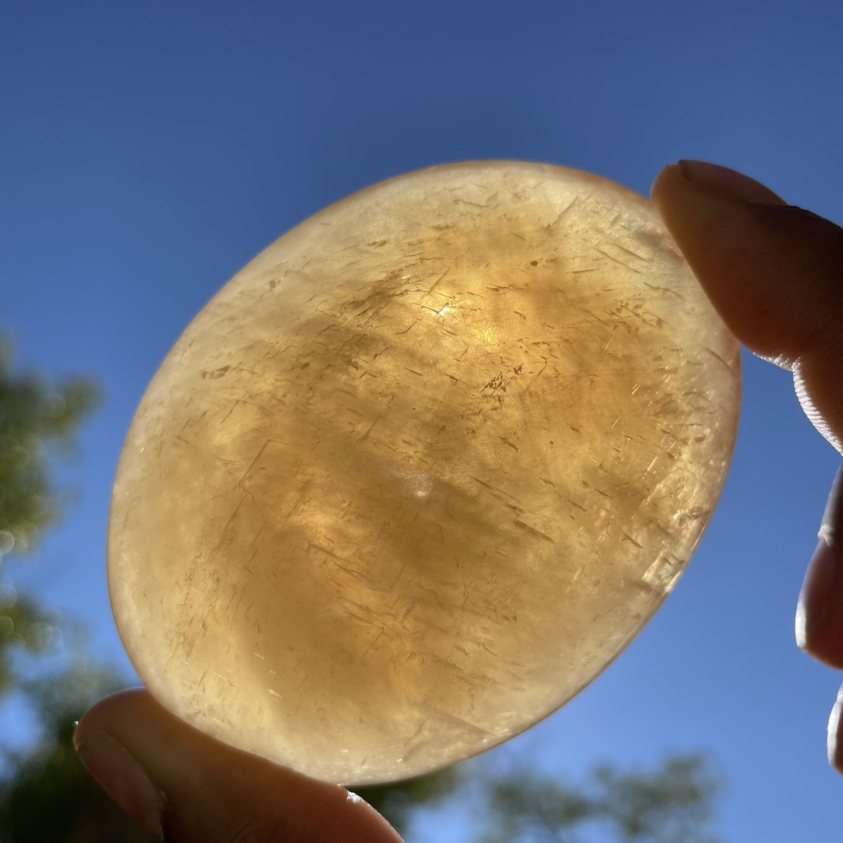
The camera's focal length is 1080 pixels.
Tell me how wide the translucent crystal is. [cm] Roughly is fine. Use a full sentence.
Answer:
Width-wise, the translucent crystal comes in at 5 cm.
Depth estimate for the translucent crystal, please. [cm] Roughly is fine. Use a full sentence.
Answer:
Relative to the camera, the translucent crystal sits at a depth of 11 cm.
